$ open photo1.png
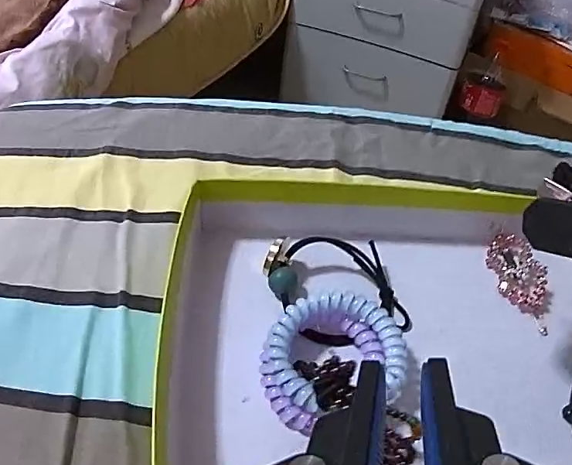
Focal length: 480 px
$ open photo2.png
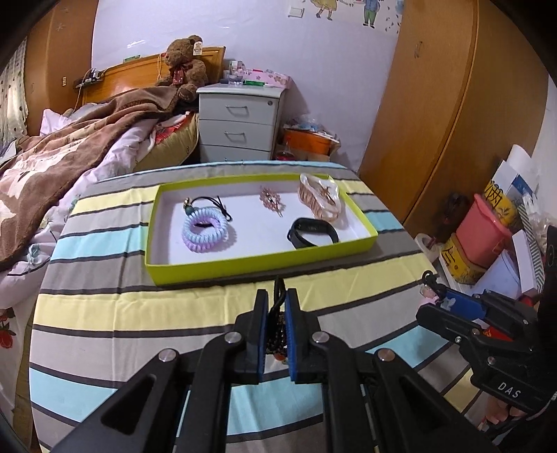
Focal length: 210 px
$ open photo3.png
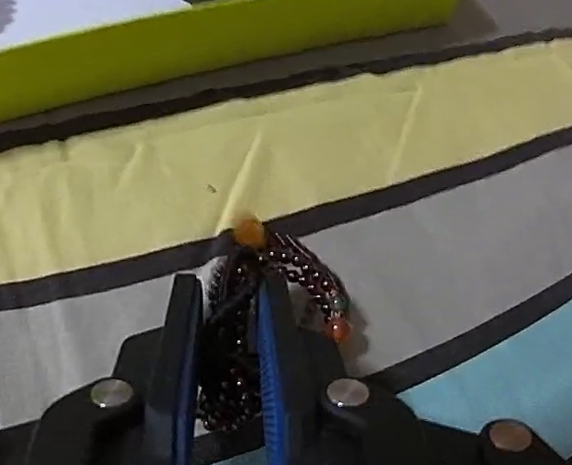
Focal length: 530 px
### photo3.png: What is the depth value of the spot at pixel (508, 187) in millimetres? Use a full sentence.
Looking through the camera, the spot at pixel (508, 187) is about 176mm away.

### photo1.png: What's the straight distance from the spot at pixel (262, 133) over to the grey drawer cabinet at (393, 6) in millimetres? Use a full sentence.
The vector from the spot at pixel (262, 133) to the grey drawer cabinet at (393, 6) has a length of 711mm.

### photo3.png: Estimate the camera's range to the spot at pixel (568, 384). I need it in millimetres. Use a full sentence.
Measured from the camera, the spot at pixel (568, 384) is 146mm away.

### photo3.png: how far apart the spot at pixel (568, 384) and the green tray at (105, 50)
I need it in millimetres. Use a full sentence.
The Euclidean distance from the spot at pixel (568, 384) to the green tray at (105, 50) measures 174mm.

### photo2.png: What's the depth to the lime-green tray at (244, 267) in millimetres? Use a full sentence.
The distance between the lens and the lime-green tray at (244, 267) is 216mm.

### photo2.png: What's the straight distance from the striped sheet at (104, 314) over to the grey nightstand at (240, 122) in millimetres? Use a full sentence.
The striped sheet at (104, 314) and the grey nightstand at (240, 122) sit about 977mm from each other.

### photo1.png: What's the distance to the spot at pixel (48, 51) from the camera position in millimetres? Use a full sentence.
From where the picture was taken, the spot at pixel (48, 51) is about 471mm away.

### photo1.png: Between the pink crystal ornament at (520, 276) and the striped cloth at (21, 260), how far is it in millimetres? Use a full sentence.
Measured in 3D, the distance from the striped cloth at (21, 260) to the pink crystal ornament at (520, 276) is 260mm.

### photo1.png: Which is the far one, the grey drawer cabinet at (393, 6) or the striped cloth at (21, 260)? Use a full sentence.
Of the grey drawer cabinet at (393, 6) and the striped cloth at (21, 260), the more distant from the viewpoint is the grey drawer cabinet.

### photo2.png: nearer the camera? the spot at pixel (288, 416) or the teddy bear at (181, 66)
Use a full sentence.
Out of the spot at pixel (288, 416) and the teddy bear at (181, 66), closest to the camera is the spot at pixel (288, 416).

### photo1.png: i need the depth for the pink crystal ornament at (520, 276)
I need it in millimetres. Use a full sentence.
The image puts the pink crystal ornament at (520, 276) at a depth of 226mm.

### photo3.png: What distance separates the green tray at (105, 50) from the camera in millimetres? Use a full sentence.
From the look of it, the green tray at (105, 50) is 142mm from the camera.

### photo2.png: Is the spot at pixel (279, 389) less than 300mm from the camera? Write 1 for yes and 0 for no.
1

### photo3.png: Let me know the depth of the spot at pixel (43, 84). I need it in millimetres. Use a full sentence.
The spot at pixel (43, 84) sits 142mm from the camera.

